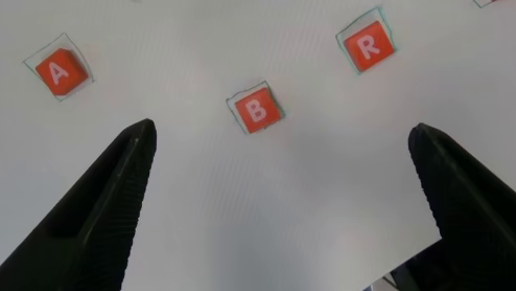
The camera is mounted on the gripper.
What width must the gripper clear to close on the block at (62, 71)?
3.4 centimeters.
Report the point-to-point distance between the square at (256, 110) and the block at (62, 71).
17.2 centimeters.
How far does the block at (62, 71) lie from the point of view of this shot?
29.0 centimeters.
